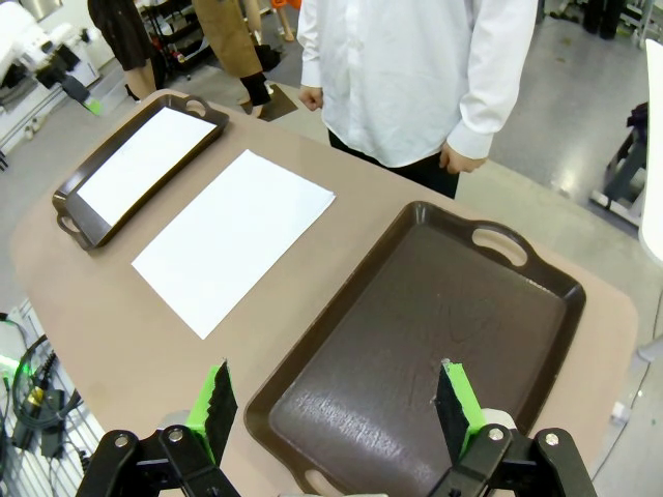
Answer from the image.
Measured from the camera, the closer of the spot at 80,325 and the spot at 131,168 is the spot at 80,325.
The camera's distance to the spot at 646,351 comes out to 93.4 cm.
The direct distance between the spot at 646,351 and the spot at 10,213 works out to 382.1 cm.
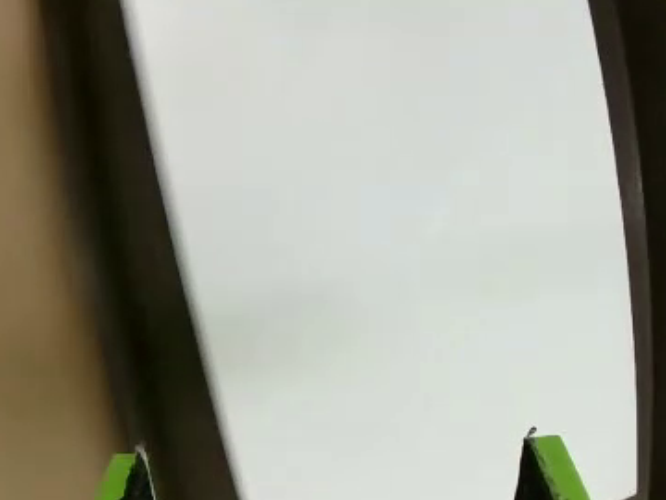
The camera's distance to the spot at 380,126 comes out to 28.4 cm.
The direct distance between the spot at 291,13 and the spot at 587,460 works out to 27.0 cm.
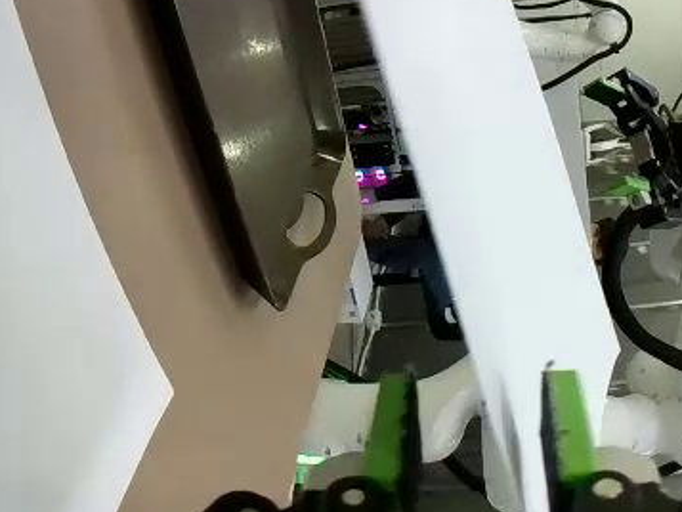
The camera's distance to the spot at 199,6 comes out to 50.4 cm.
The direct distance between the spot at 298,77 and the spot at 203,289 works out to 30.0 cm.
